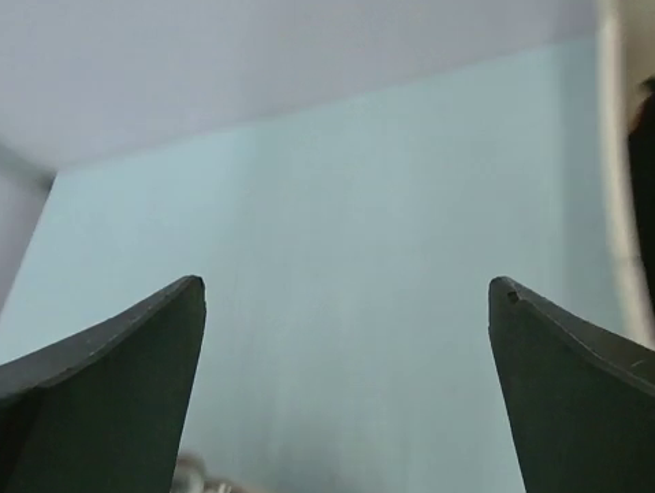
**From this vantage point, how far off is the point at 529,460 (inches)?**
Depth: 4.5 inches.

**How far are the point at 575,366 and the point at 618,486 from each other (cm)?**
They're about 2.0 centimetres apart.

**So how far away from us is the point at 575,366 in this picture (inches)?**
Close to 3.5 inches.

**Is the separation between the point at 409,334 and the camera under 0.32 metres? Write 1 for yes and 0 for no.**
0

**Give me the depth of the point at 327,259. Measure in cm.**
58.9 centimetres or so.

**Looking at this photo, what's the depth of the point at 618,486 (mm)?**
Roughly 75 millimetres.

